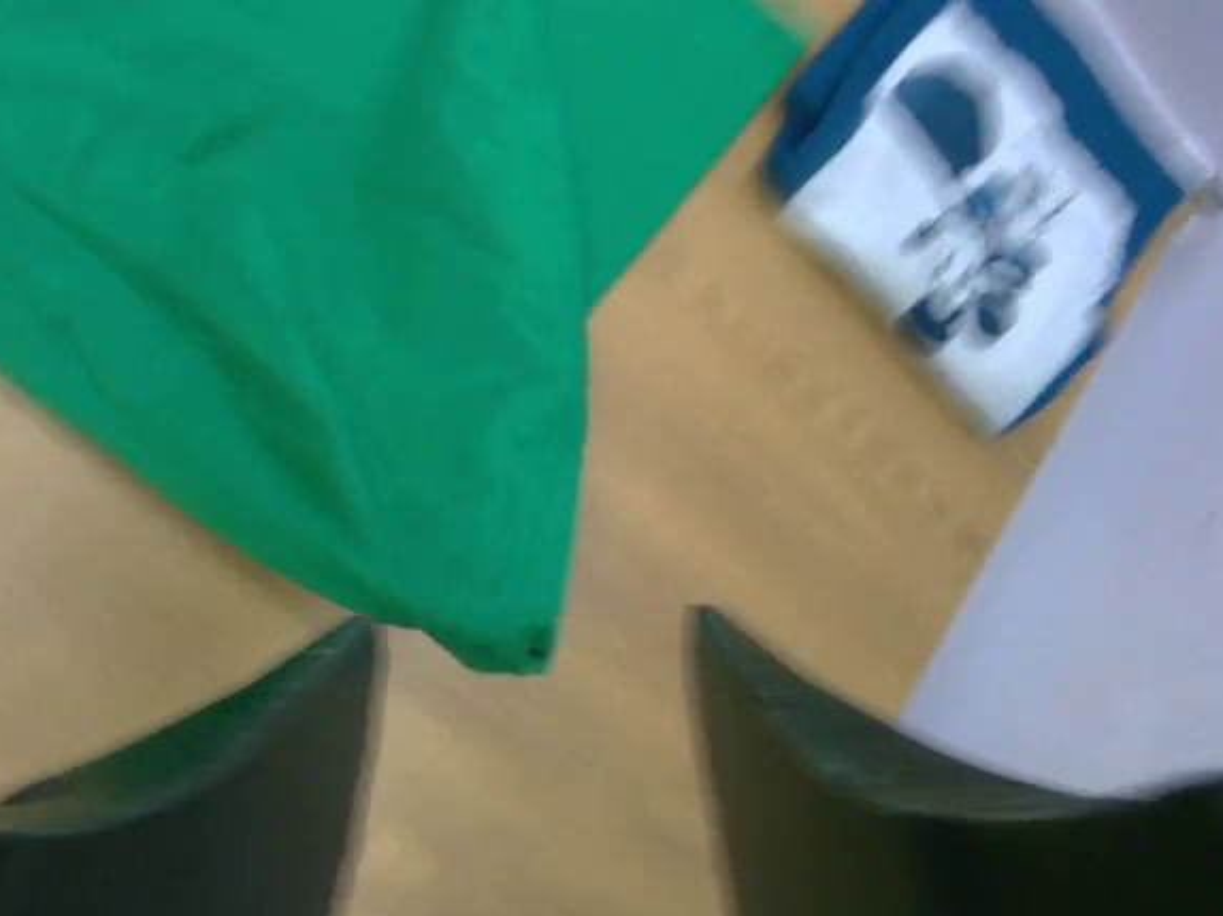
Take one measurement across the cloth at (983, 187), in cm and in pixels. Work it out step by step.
True size ≈ 20.8 cm
Edge pixels: (838, 37), (1105, 313)
Apparent size = √((1105 - 838)² + (313 - 37)²) = 384 px
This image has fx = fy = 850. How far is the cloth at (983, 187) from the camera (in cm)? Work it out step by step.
Depth = focal length · true size / apparent size = 850 · 20.8 / 384 = 46.0 cm
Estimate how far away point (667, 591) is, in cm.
39.9
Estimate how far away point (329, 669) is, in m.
0.11
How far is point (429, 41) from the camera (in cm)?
35.9
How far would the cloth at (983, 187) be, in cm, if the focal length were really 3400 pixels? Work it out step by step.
Depth = focal length · true size / apparent size = 3400 · 20.8 / 384 = 184.2 cm
